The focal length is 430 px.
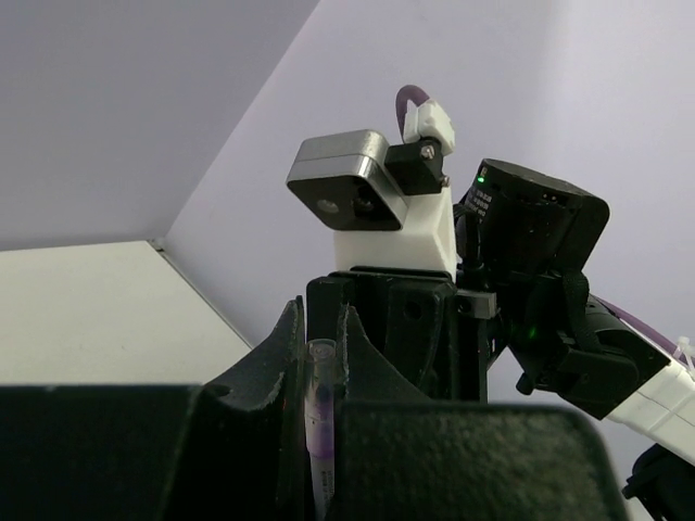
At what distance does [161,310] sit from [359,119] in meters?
0.457

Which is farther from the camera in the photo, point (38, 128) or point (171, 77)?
point (171, 77)

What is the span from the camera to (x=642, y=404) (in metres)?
0.272

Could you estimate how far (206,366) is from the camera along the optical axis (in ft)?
2.175

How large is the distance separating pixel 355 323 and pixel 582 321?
0.600ft

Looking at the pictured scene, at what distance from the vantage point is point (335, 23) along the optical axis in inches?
28.20

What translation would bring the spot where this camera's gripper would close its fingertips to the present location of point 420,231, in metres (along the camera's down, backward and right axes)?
(-0.031, -0.024, 0.036)

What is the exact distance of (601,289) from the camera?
2.045 ft

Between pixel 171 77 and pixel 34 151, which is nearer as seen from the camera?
pixel 34 151

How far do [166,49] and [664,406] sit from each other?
2.141 feet

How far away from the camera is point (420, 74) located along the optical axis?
2.231 feet

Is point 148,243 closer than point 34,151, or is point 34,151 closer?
point 34,151

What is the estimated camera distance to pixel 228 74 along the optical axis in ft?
2.245

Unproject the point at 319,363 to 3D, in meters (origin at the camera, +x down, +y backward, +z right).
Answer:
(0.022, -0.093, -0.006)

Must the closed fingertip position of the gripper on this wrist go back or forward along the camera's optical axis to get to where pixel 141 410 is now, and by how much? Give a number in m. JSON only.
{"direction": "back", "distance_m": 0.116}

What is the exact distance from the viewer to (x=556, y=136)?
0.623 metres

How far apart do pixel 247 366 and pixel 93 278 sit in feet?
2.179

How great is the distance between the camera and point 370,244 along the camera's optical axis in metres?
0.188

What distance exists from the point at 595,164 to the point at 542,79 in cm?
14.7

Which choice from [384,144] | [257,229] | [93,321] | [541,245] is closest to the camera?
[384,144]

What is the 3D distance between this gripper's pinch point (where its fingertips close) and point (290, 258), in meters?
0.646

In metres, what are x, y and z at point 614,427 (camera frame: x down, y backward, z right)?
(0.247, -0.633, 0.404)

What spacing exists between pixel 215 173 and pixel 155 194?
12.0 cm

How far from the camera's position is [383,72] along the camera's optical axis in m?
0.699

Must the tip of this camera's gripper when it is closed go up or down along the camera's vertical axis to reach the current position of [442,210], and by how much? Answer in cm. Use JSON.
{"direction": "up", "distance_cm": 3.9}

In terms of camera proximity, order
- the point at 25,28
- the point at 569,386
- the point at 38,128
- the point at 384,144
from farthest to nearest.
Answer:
the point at 38,128
the point at 25,28
the point at 569,386
the point at 384,144

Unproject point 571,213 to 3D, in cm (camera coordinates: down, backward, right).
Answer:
(-2.6, -22.1, 11.8)
